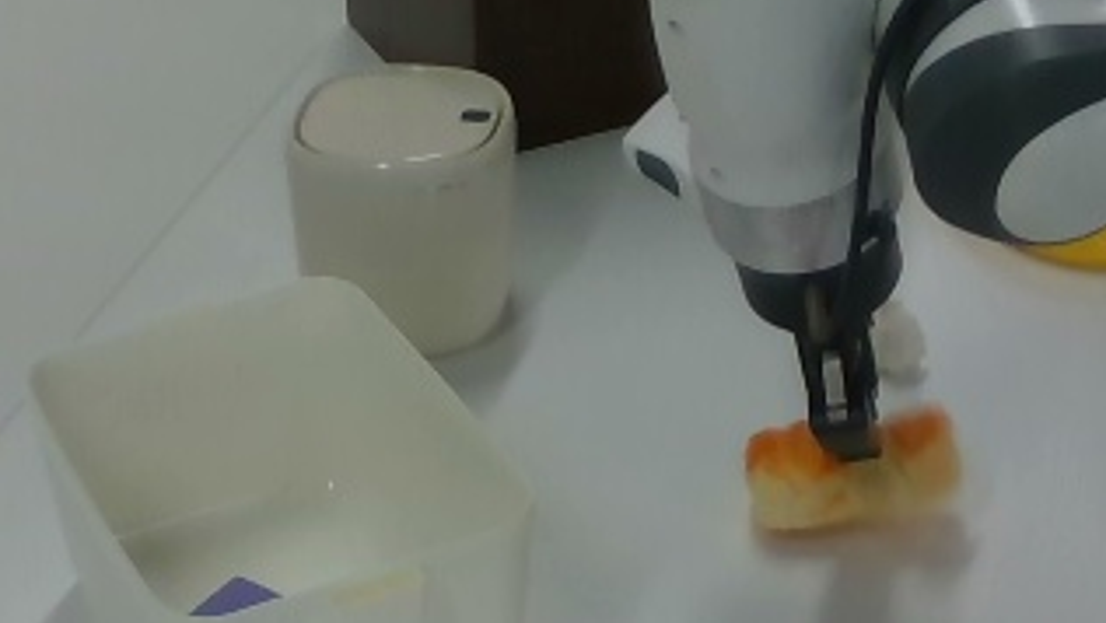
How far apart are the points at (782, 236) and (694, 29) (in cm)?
12.4
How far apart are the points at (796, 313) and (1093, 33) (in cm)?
23.1
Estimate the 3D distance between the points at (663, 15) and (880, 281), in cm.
19.6
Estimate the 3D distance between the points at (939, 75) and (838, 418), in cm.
23.0
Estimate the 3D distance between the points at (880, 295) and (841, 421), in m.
0.062
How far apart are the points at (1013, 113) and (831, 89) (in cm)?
9.6
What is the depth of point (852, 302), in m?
0.976
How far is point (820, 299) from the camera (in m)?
0.970
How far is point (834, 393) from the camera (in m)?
1.002
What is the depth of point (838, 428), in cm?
100.6
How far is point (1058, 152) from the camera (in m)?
0.781
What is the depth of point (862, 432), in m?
1.013
